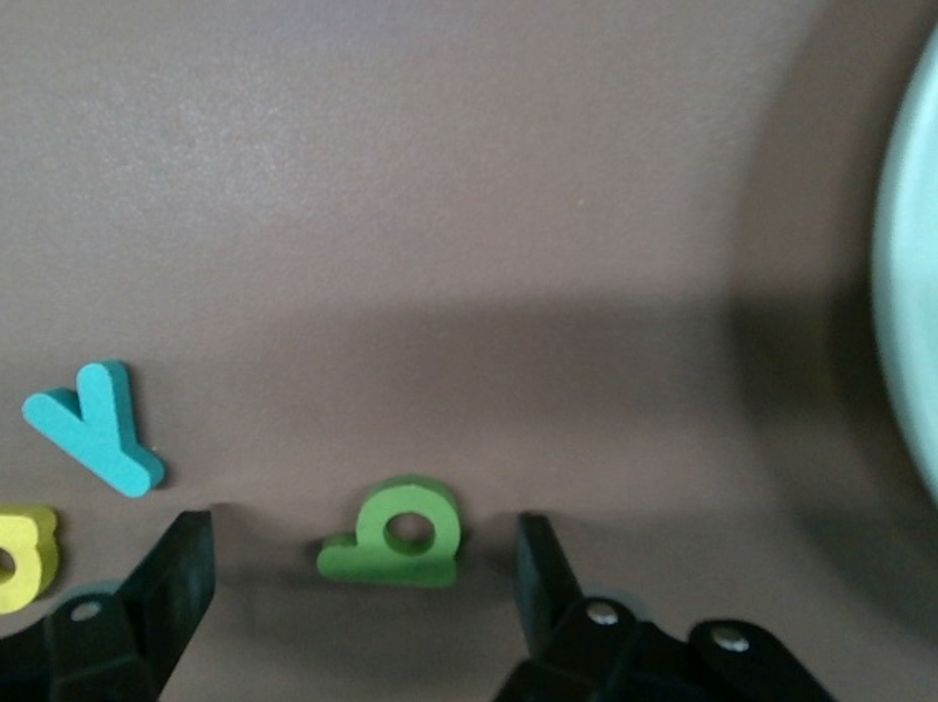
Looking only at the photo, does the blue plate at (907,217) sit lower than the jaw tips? no
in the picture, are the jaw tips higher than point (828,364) no
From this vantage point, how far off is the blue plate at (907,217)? 113mm
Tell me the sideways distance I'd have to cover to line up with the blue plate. 99mm right
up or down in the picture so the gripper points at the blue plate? up
